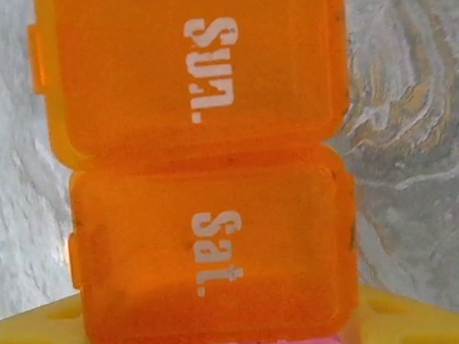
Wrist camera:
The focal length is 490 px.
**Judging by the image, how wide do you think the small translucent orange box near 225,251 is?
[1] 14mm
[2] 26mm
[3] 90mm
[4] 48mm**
[2]

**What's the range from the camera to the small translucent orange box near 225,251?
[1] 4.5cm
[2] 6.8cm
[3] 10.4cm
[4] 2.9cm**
[2]

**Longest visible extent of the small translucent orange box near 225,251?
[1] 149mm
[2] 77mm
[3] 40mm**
[3]

